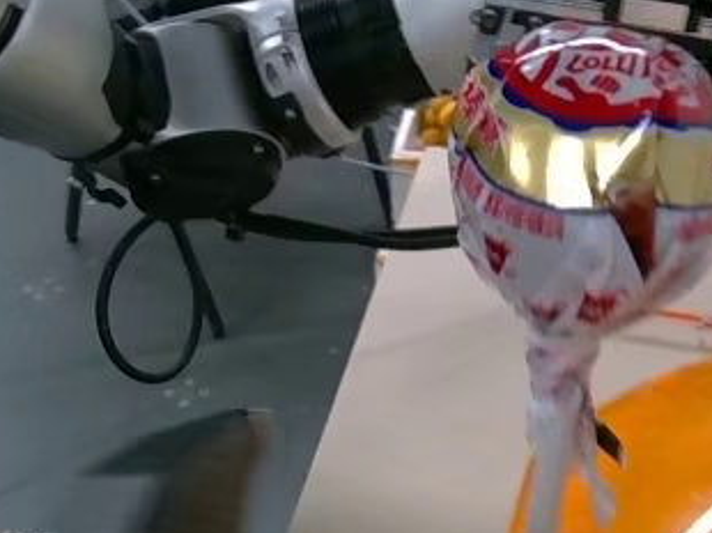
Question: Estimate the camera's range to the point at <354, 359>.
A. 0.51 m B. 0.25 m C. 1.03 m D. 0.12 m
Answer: A.

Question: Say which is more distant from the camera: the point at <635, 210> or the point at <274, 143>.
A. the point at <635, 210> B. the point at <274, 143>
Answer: B.

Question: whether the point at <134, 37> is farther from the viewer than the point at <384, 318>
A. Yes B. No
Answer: B.

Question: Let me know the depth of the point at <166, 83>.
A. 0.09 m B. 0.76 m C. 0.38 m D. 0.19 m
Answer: C.

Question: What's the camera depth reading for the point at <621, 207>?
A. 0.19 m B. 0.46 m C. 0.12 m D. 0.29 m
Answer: C.

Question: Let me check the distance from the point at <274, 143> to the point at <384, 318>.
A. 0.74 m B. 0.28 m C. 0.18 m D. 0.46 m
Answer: C.

